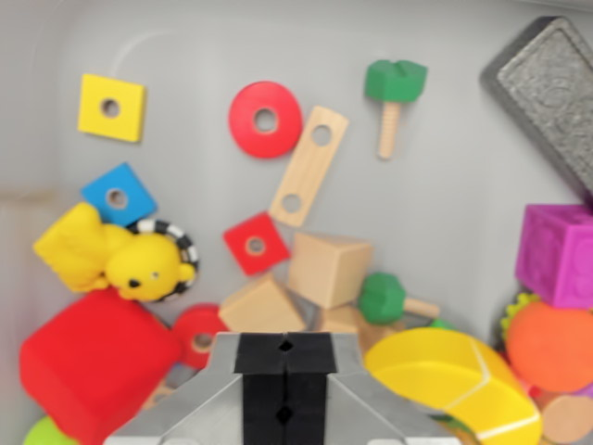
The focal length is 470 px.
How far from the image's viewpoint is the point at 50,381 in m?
0.287

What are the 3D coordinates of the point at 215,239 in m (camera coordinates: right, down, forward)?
(-0.062, 0.011, 0.330)

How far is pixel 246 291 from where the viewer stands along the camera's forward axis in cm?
33.0

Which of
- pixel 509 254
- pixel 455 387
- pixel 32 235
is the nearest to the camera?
pixel 455 387

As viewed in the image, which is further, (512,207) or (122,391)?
(512,207)

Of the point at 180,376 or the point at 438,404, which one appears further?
the point at 180,376

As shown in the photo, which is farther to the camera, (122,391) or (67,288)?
(67,288)

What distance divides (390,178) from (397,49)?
83mm

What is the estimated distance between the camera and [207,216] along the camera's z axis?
0.325 metres

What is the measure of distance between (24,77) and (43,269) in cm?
13.0

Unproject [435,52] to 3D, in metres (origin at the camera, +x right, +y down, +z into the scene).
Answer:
(0.084, -0.109, 0.301)

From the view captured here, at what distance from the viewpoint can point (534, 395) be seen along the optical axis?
339mm

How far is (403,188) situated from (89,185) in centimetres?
21.0

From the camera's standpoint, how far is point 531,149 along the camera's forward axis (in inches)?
12.64

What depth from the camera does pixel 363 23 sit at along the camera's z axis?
294mm

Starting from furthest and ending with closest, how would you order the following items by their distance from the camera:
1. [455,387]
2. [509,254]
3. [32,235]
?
[509,254], [32,235], [455,387]

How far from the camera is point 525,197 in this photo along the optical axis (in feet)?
1.084

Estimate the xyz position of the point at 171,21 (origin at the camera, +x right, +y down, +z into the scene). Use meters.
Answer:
(-0.081, -0.124, 0.290)

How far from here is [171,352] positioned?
31.8cm

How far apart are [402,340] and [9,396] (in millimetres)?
268

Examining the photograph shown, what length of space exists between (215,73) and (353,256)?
15.0 centimetres

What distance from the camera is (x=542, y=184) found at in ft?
1.076

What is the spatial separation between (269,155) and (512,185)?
17.0cm
